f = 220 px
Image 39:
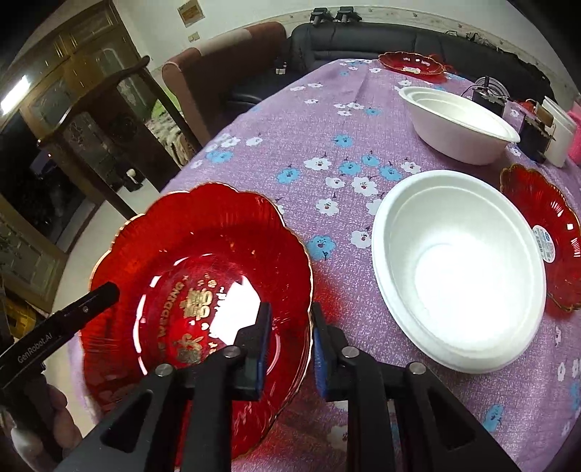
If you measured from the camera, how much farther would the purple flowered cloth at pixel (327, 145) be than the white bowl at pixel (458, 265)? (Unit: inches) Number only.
4.1

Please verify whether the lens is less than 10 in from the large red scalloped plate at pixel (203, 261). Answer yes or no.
Yes

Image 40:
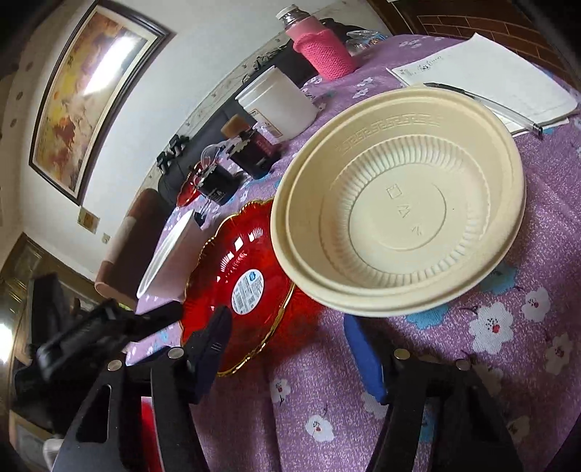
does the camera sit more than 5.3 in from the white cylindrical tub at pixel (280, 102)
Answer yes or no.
Yes

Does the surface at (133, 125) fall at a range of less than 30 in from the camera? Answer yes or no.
No

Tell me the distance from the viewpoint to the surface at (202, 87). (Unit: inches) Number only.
45.6

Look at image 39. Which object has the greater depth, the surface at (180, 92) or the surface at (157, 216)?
surface at (180, 92)

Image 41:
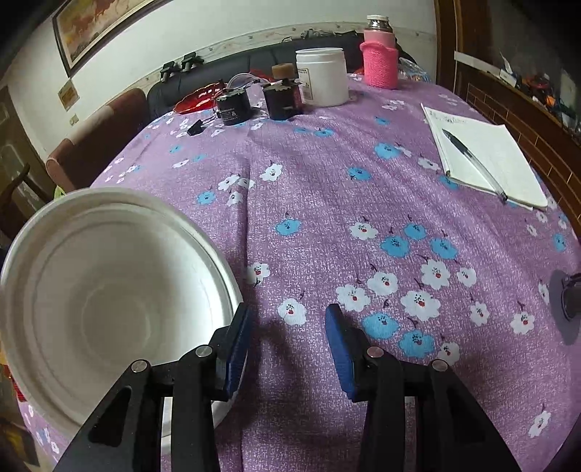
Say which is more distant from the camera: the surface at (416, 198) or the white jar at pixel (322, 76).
white jar at pixel (322, 76)

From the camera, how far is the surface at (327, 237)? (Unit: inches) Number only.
6.5

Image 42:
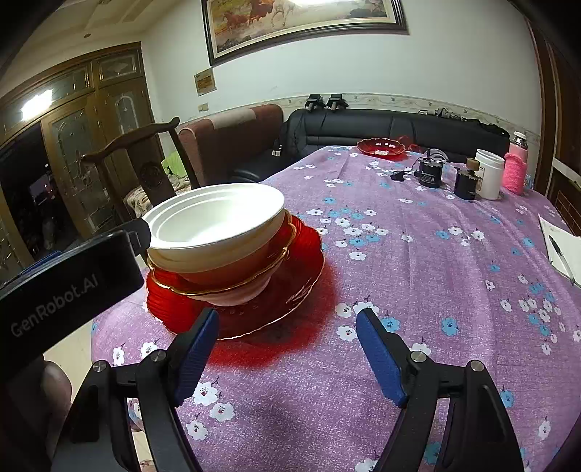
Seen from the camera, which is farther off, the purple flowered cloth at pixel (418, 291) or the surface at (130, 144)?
surface at (130, 144)

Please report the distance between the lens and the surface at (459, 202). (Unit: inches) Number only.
13.9

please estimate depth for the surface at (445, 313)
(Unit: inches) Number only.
7.4

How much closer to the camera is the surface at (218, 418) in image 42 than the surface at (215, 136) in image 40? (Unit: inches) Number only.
43.3

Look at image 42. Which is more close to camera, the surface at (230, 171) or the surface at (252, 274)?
surface at (252, 274)

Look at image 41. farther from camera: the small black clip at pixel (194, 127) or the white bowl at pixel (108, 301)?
small black clip

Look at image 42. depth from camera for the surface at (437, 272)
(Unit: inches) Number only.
9.2

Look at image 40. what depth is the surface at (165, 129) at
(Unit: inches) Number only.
52.2

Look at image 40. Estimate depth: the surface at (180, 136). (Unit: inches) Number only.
54.5

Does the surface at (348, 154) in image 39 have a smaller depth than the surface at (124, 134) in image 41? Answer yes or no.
Yes

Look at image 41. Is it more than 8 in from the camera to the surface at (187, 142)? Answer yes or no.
Yes

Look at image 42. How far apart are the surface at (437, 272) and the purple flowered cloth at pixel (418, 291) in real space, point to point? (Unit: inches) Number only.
1.8

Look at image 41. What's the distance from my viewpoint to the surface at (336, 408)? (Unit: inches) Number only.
3.9

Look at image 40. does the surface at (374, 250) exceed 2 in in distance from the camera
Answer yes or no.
Yes

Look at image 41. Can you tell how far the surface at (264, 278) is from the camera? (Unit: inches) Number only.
6.1

